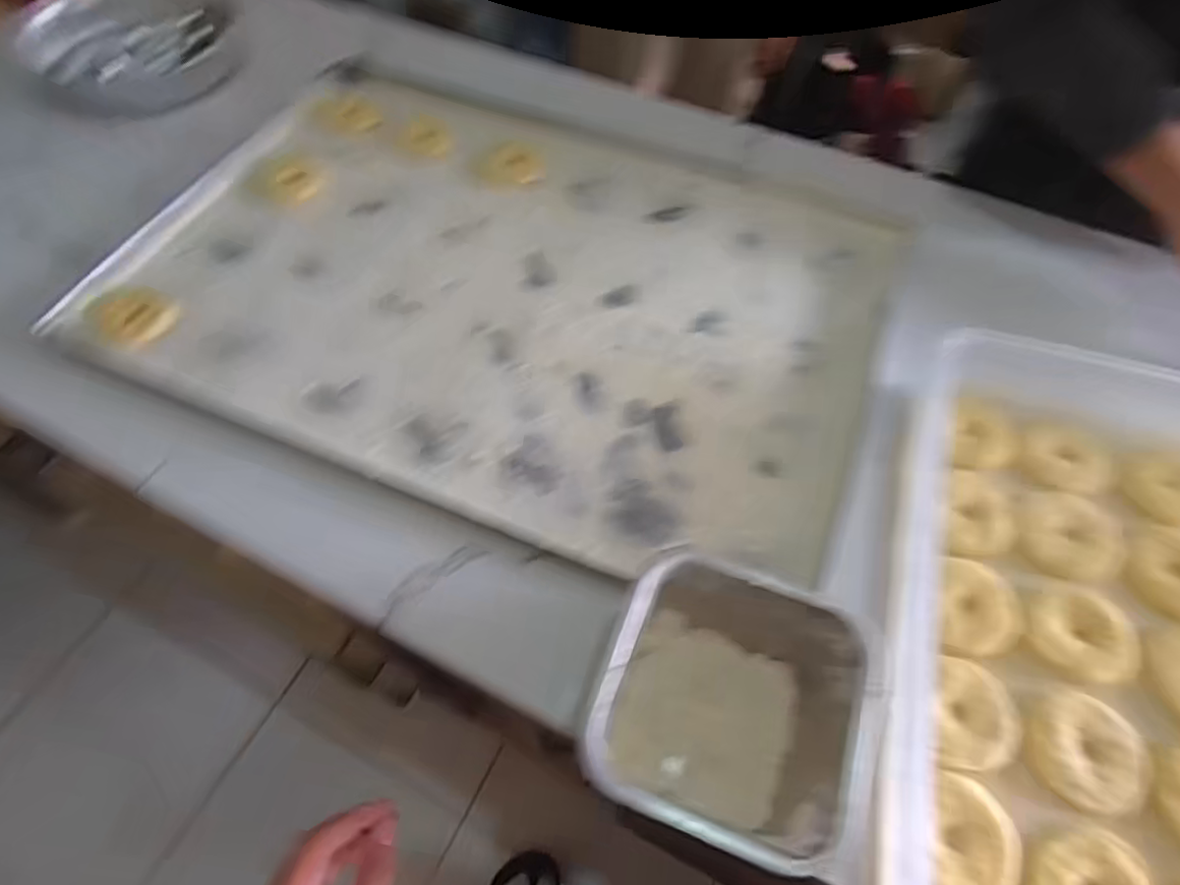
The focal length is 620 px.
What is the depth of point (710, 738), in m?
0.28
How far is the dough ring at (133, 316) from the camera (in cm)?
49.0
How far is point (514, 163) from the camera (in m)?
0.61
